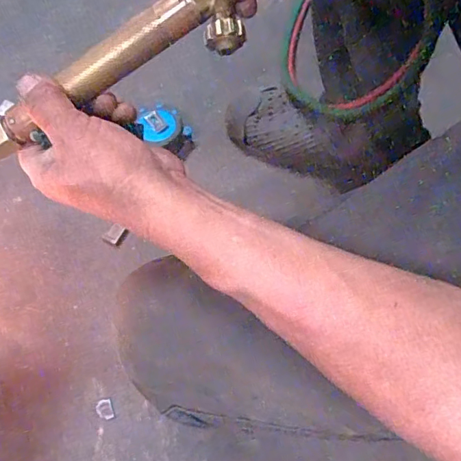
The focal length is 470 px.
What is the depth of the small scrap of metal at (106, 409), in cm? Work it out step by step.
Endpoints: (107, 398), (107, 420)
Actual span ≈ 2.8 cm
Span in the image = 420 − 398 = 22 px
Depth = focal length × actual span ÷ span in the image = 470 × 2.8 ÷ 22 = 59.8 cm
